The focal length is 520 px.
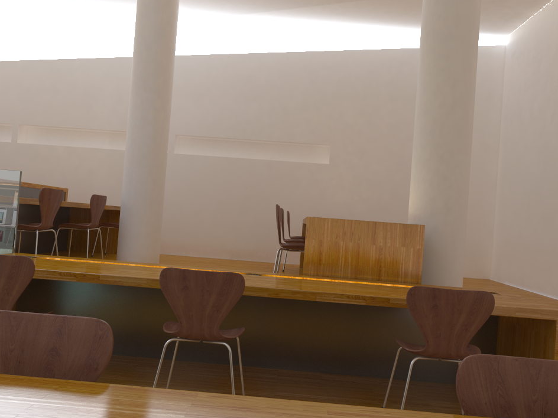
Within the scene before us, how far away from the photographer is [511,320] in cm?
309

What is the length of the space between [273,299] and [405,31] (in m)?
5.06

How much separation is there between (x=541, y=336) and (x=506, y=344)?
1.48ft

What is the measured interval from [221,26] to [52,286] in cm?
498

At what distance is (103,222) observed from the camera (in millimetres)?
6624

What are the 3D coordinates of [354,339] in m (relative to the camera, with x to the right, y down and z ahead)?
(0.48, 0.82, 3.32)

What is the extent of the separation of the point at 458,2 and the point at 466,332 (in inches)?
101

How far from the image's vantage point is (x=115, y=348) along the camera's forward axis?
337 centimetres

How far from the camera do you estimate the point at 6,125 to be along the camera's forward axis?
24.4 ft

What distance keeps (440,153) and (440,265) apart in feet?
2.66

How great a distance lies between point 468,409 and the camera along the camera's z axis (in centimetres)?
106

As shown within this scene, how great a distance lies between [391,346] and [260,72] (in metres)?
4.78

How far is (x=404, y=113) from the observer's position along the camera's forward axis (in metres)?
7.04

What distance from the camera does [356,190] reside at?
704 centimetres

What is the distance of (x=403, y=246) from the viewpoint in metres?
3.38

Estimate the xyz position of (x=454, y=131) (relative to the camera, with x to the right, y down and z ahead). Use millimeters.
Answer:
(1273, -558, 3805)

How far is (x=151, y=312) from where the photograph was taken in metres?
3.37

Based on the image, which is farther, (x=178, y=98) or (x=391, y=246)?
(x=178, y=98)

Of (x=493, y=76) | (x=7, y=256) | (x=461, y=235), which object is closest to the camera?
(x=7, y=256)

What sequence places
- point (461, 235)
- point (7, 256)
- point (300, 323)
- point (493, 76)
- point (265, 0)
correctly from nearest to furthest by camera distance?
point (7, 256), point (300, 323), point (461, 235), point (265, 0), point (493, 76)

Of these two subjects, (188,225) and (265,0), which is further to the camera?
(188,225)

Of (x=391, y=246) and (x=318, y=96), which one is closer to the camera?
(x=391, y=246)

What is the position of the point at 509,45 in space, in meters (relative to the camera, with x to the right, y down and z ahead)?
(3.02, -2.14, 6.89)
